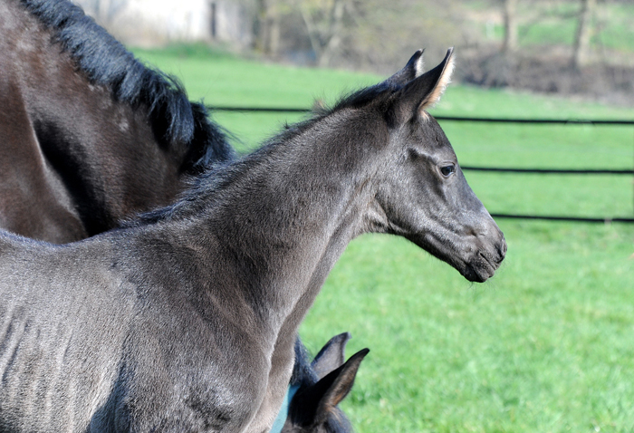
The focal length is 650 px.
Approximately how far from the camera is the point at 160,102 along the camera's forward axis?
292 centimetres

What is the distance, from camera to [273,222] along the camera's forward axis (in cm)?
239

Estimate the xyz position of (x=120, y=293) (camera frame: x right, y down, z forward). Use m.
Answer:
(-0.65, 0.25, 2.17)

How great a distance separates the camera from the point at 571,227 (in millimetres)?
9766

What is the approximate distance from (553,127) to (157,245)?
20.4m

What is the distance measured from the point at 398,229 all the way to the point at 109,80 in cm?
143

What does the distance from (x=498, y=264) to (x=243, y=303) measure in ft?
3.57

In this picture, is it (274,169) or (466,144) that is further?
(466,144)

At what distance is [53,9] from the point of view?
114 inches

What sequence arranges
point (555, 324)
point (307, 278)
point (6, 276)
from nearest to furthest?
point (6, 276), point (307, 278), point (555, 324)

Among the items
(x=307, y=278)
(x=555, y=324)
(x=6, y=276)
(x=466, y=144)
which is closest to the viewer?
(x=6, y=276)

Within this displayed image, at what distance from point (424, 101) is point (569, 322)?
3569 millimetres

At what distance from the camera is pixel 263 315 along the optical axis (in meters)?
2.35

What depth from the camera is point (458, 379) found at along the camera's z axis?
4.20 metres

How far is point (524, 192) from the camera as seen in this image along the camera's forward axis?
1253cm

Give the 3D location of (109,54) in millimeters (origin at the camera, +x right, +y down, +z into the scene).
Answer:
(-919, -715, 2895)

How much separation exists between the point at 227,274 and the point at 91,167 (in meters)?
0.93

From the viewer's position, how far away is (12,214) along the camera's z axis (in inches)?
106

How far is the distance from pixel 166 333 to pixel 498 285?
4602 mm

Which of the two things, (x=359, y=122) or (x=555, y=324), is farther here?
(x=555, y=324)

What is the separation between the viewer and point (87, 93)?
287 centimetres

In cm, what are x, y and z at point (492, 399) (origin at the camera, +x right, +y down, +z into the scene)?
(106, 111, 395)

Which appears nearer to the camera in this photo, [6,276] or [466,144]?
[6,276]
